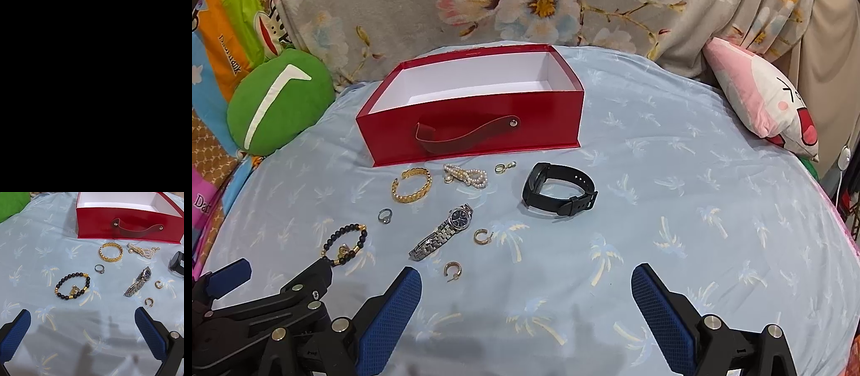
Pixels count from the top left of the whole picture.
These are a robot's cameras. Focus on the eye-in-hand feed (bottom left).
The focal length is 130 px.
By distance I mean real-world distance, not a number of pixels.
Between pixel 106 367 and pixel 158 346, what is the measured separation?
13.6 centimetres

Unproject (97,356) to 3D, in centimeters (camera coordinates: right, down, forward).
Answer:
(1.0, 11.7, 18.1)

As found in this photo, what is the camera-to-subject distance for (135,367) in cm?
16.7

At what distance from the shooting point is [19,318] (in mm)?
88

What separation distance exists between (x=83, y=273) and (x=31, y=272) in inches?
4.84

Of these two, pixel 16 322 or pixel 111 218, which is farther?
pixel 111 218

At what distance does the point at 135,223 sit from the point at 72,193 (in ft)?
1.244

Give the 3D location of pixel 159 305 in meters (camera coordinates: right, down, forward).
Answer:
(0.132, 0.043, 0.223)

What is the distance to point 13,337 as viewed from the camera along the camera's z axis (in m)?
0.073

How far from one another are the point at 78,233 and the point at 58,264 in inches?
4.64

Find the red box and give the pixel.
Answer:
[129,228]

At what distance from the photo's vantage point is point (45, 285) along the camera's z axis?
0.825ft

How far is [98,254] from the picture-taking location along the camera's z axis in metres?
0.295

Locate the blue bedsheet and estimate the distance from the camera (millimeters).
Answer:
(3, 265), 282 millimeters

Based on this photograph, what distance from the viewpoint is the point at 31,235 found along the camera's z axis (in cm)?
34.5

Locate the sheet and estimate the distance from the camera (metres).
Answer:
(3, 253), 0.309 metres

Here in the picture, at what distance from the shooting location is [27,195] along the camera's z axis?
1.579ft

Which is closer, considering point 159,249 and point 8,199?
point 159,249

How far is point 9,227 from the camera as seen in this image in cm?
39.0
